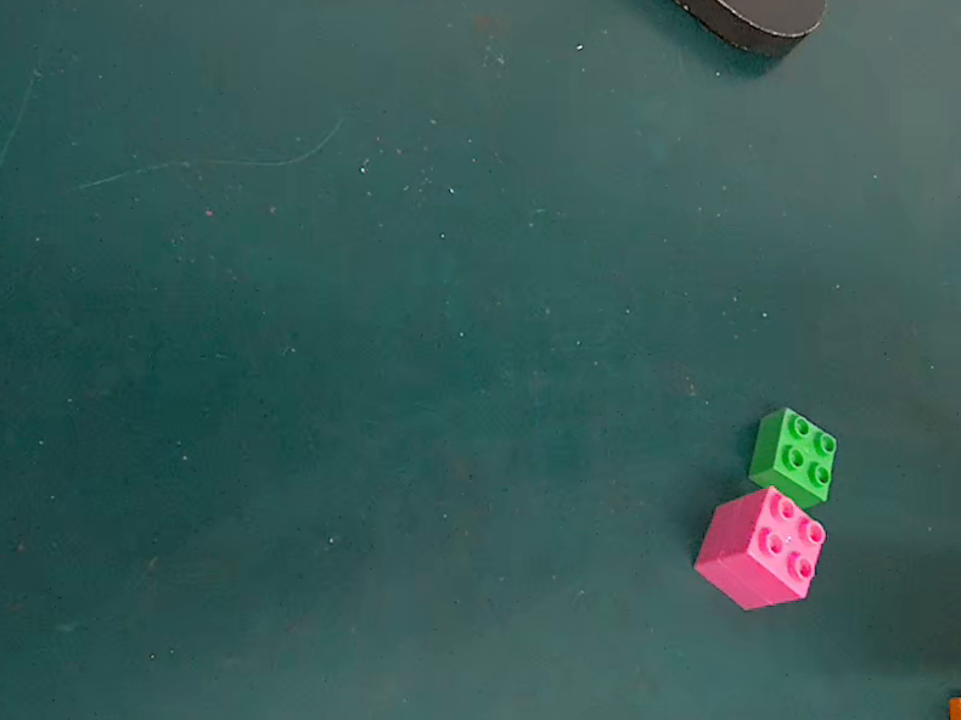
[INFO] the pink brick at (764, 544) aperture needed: 1.7 inches
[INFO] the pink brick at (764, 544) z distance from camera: 12.6 inches
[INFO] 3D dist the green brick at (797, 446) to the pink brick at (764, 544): 2.5 inches
